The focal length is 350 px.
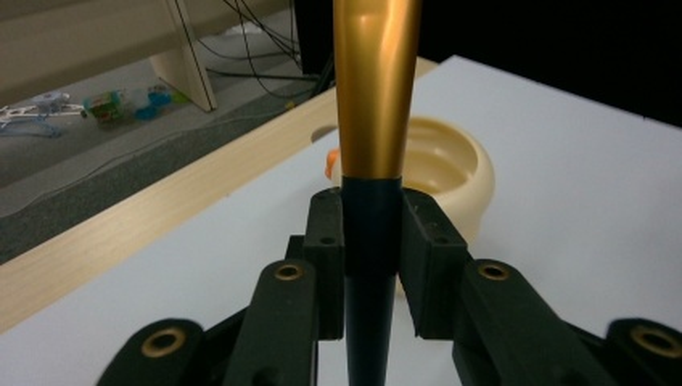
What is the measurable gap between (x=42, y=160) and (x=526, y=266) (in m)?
1.971

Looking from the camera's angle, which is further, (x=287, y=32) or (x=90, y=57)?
(x=287, y=32)

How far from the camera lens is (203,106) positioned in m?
1.798

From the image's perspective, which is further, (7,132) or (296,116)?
(7,132)

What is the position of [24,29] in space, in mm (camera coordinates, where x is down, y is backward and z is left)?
(-538, -1142, 1039)

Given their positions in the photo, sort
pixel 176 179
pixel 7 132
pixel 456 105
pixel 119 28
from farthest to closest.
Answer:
1. pixel 7 132
2. pixel 119 28
3. pixel 456 105
4. pixel 176 179

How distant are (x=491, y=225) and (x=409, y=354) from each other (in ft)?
0.453

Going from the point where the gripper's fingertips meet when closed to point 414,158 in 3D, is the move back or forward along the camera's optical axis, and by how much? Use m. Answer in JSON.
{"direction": "forward", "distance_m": 0.159}

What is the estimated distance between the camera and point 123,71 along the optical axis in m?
2.091

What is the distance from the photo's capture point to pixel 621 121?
40.7 centimetres

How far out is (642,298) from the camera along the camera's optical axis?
25.5 centimetres

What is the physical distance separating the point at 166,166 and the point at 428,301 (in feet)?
5.365

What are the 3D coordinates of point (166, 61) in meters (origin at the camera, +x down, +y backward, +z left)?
(-0.690, -1.822, 0.917)

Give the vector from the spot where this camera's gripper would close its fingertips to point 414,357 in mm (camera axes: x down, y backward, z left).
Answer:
(101, -116, -39)

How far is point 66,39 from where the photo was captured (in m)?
1.231

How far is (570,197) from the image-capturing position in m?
0.326

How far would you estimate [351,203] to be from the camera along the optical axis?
90mm

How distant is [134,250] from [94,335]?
0.098 metres

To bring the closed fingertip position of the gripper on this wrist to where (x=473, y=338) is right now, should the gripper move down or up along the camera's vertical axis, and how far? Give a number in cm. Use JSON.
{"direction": "down", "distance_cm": 2.0}

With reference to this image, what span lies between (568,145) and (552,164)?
4.4 centimetres

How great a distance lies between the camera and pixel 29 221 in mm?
1299

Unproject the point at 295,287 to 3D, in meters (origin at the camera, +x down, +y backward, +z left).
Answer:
(0.017, -0.062, 0.008)

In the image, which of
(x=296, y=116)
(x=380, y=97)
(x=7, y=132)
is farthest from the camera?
(x=7, y=132)

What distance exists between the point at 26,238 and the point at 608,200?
1659mm

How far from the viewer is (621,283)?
0.263 meters

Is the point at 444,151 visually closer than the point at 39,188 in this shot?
Yes

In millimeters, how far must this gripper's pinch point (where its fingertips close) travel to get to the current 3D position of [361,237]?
23
